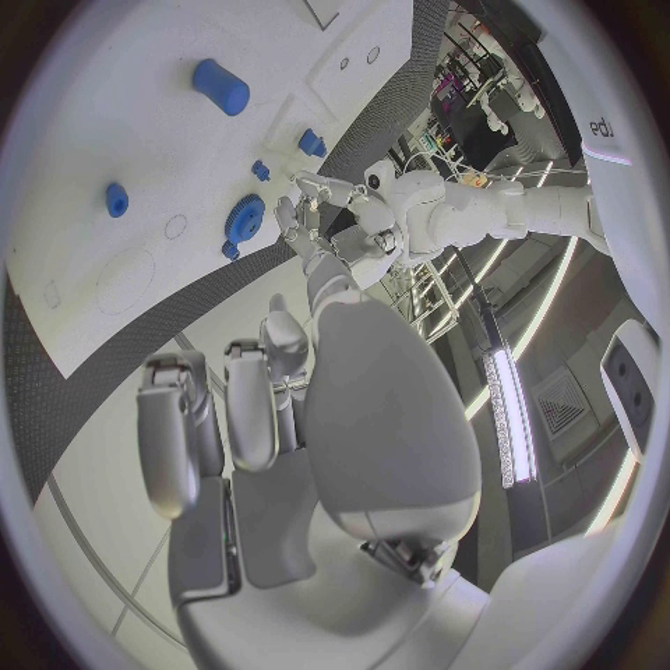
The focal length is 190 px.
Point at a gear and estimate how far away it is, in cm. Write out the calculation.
Position in the image: (246, 218)
Endpoints: (230, 241), (260, 197)
Size in the image = sqrt((260 - 230)^2 + (241 - 197)^2) = 53 px
Real size ≈ 6.0 cm
Distance from the camera = focal length * real size / size in the image = 190 * 6.0 / 53 = 21.5 cm
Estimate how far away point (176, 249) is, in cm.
15.4
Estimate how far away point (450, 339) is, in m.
2.375
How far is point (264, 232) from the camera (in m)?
0.312
